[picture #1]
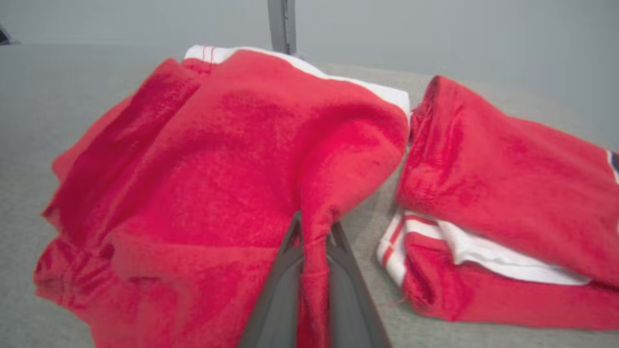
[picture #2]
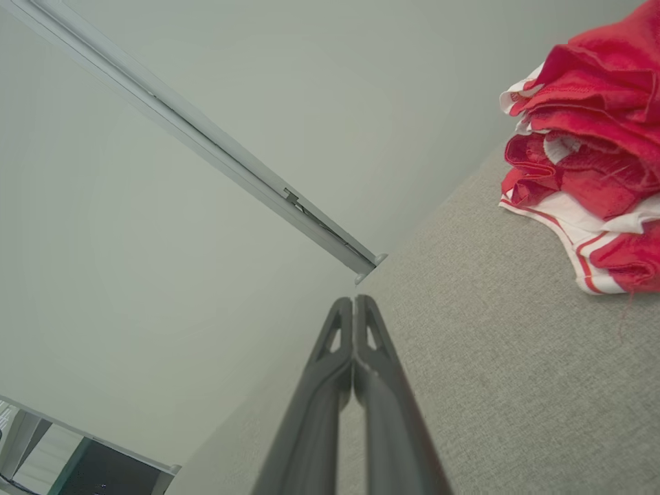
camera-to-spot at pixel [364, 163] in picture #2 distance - 73 centimetres.
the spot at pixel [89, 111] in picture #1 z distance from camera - 22 centimetres.
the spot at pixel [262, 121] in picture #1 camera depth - 10 centimetres.
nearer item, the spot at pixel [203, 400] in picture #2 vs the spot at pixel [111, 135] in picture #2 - The spot at pixel [111, 135] in picture #2.
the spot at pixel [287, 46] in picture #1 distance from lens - 63 centimetres.
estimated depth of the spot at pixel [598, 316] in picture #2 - 17 centimetres.
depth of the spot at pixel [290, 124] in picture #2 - 70 centimetres.
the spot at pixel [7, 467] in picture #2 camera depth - 139 centimetres.
